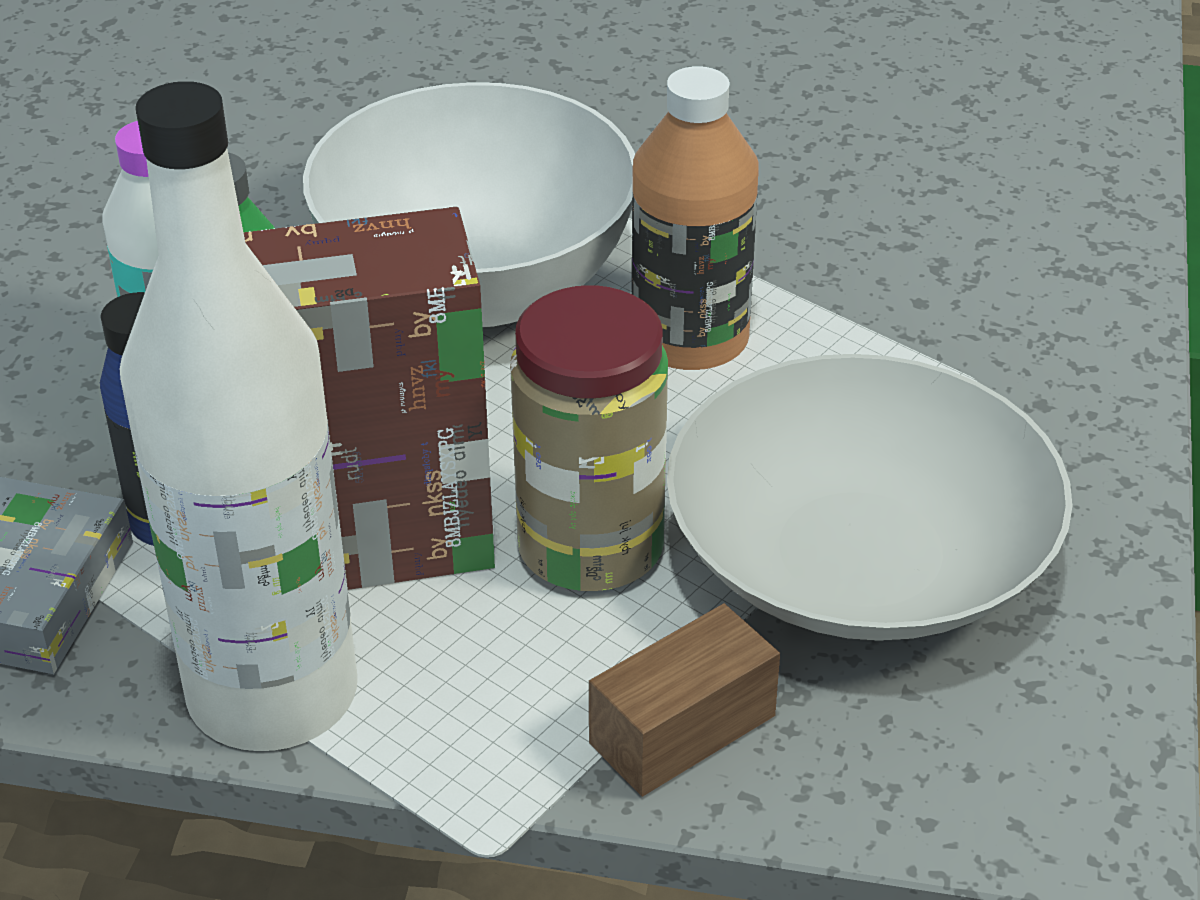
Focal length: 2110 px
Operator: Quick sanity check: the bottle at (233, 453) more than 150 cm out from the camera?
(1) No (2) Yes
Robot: 1
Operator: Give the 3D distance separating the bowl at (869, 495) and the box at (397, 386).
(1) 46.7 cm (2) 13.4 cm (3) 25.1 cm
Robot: 3
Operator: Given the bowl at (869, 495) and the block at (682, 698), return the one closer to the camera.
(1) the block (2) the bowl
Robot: 1
